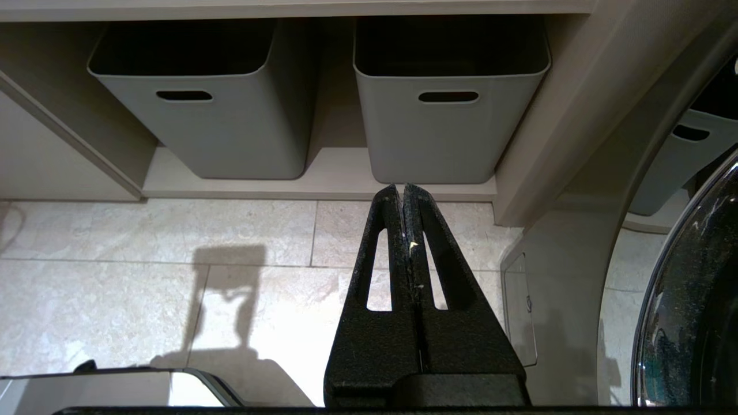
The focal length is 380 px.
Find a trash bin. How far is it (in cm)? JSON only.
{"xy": [431, 107], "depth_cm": 51.5}
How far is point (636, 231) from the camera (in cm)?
29.1
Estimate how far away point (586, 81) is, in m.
0.395
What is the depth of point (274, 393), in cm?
61.2
